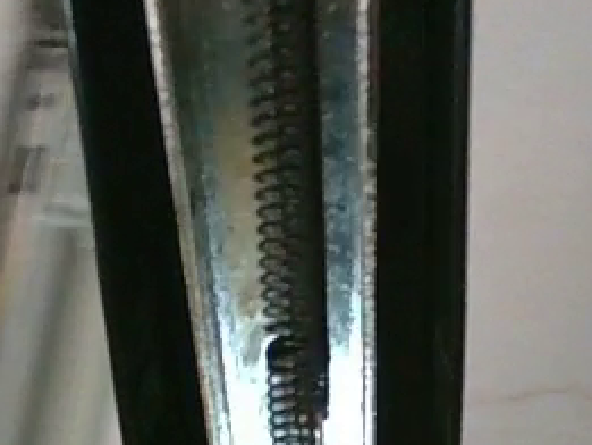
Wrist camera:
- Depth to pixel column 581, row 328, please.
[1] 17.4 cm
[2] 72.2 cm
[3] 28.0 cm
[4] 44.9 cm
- [1] 17.4 cm
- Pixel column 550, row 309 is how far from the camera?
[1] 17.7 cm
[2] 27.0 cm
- [1] 17.7 cm
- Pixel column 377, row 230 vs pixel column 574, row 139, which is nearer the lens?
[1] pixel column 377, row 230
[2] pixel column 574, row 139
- [1] pixel column 377, row 230
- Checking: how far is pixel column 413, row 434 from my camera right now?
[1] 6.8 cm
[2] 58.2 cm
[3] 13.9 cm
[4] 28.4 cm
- [1] 6.8 cm
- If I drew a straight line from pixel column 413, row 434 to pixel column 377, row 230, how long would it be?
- 1.7 cm
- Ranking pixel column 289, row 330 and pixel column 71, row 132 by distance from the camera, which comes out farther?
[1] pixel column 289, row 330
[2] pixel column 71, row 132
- [2] pixel column 71, row 132
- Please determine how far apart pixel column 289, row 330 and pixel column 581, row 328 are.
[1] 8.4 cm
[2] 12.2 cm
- [2] 12.2 cm
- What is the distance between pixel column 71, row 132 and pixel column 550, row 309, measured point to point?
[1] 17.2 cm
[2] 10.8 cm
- [2] 10.8 cm
